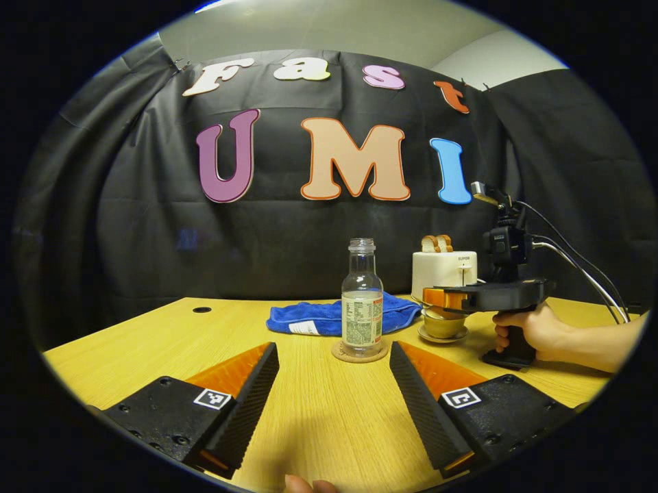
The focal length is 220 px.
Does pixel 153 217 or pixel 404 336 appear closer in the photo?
pixel 404 336

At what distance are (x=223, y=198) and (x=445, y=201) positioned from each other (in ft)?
2.43

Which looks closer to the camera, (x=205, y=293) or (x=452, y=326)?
(x=452, y=326)

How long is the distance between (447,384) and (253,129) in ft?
2.66

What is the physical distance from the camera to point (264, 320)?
474 millimetres

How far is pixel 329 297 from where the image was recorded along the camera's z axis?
67.4 centimetres

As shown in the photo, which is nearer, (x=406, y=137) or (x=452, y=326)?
(x=452, y=326)

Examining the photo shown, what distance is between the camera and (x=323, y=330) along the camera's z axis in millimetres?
384

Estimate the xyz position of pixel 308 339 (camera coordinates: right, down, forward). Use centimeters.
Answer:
(-3.8, 19.5, 36.8)

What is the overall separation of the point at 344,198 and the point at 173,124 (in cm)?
77.4

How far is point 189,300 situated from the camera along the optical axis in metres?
0.59

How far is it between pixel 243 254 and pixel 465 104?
1.19 metres

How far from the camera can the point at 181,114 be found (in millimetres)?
574

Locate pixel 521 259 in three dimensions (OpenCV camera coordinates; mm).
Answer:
(266, 19, 215)

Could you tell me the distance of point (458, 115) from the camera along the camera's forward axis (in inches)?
26.21

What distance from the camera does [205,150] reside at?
0.60 m

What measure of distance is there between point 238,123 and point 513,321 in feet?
2.95

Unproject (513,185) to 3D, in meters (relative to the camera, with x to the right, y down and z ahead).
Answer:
(0.760, -0.292, 0.635)

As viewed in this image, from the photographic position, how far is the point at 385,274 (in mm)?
682

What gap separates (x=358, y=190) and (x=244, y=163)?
1.224ft

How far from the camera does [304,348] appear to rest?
33.5 centimetres
